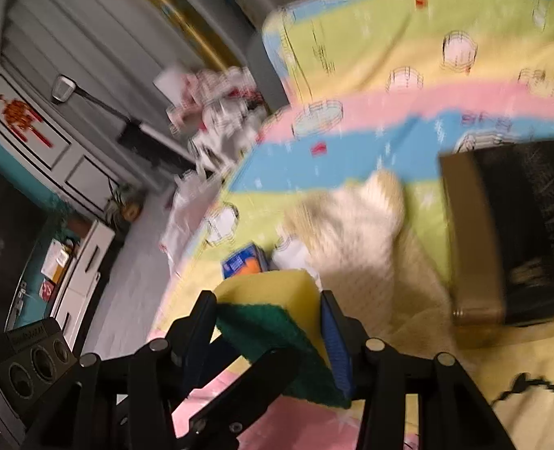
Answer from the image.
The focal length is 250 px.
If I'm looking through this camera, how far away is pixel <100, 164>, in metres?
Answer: 1.769 m.
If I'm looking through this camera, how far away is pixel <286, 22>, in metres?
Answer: 0.412 m.
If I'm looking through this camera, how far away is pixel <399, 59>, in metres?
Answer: 0.347 m.
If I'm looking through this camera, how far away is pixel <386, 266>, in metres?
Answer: 0.184 m.
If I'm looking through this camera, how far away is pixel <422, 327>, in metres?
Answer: 0.141 m.
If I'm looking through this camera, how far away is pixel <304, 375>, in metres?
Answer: 0.110 m.
